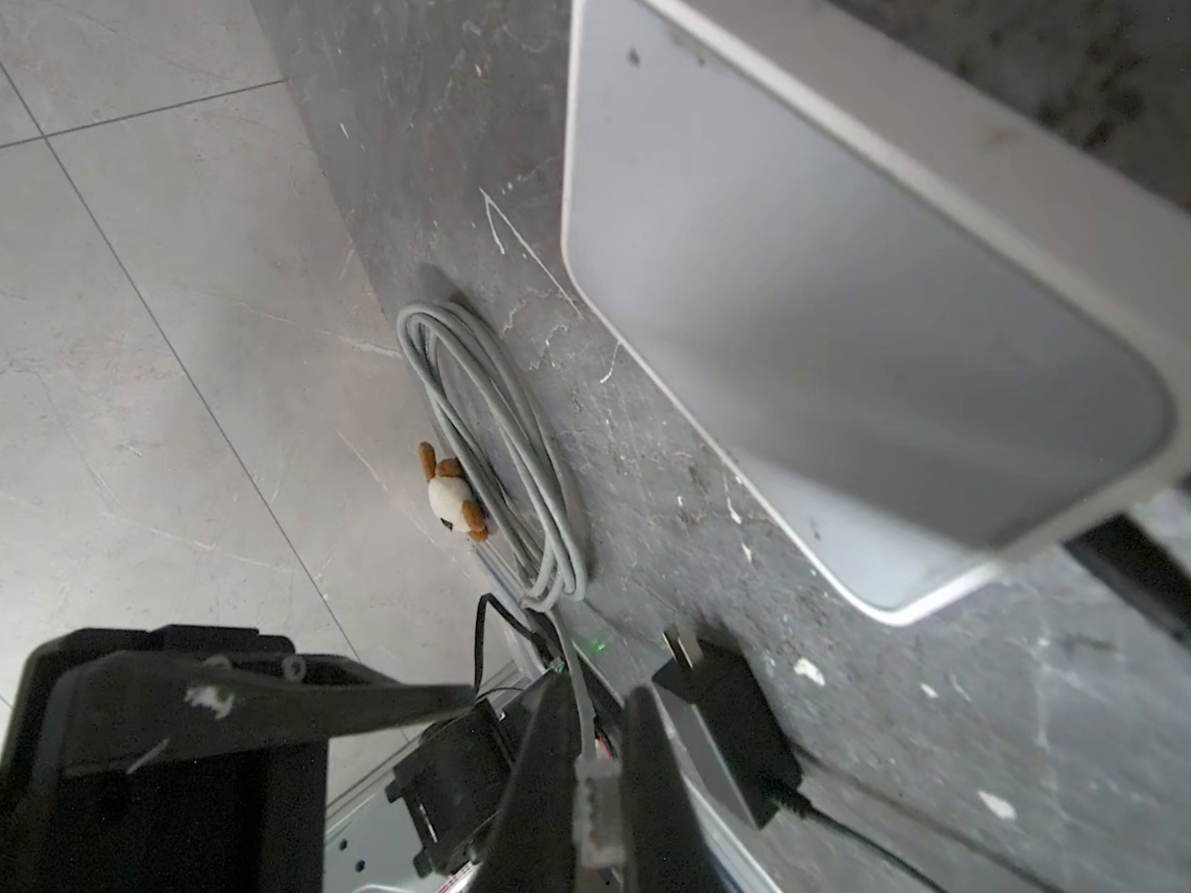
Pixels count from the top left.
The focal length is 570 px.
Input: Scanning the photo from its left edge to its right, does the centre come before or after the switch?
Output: before
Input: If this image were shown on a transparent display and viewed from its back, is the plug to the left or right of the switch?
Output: right
